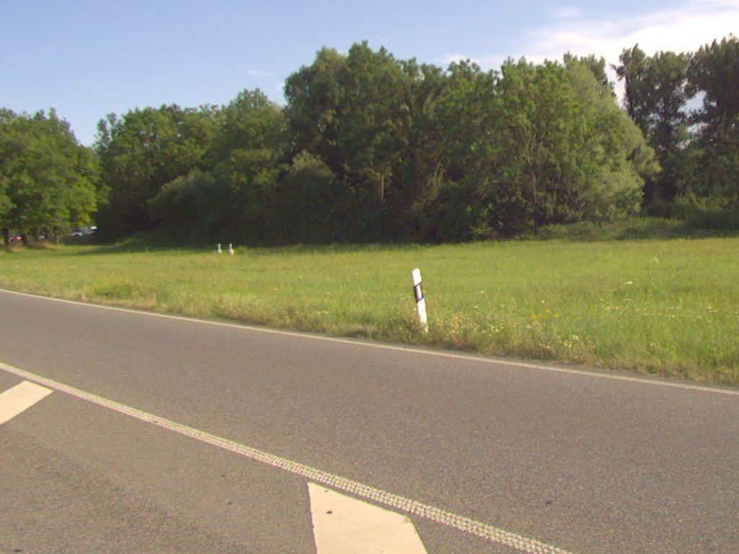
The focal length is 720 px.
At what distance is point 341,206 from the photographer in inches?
2535

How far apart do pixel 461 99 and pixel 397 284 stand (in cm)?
3165

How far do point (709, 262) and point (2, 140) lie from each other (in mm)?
70455

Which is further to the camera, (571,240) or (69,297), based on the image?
(571,240)

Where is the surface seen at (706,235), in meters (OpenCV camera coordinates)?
(20.24, -2.37, 40.85)

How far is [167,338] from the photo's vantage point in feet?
38.9

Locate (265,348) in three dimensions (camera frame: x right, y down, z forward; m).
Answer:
(-1.37, 0.93, 10.23)

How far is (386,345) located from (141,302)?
9.97 metres

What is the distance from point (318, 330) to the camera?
11.8 meters

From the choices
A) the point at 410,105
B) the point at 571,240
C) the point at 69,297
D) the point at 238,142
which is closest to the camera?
the point at 69,297

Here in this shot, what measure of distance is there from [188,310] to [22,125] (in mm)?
75464

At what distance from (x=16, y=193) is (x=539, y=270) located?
2781 inches

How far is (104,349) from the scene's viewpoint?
10.7 meters

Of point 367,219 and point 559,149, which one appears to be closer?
point 559,149

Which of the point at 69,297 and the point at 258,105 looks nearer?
the point at 69,297

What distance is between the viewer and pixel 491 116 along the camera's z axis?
157ft

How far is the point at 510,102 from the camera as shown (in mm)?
53032

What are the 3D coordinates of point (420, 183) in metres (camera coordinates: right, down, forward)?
(4.11, -7.36, 58.36)

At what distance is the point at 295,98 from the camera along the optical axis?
73343 millimetres

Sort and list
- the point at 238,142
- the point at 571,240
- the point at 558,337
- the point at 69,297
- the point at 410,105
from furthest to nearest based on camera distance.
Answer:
the point at 238,142 > the point at 410,105 > the point at 571,240 > the point at 69,297 > the point at 558,337

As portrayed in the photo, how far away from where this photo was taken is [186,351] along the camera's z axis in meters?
10.2

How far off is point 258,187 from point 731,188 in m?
44.7

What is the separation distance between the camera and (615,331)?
901cm
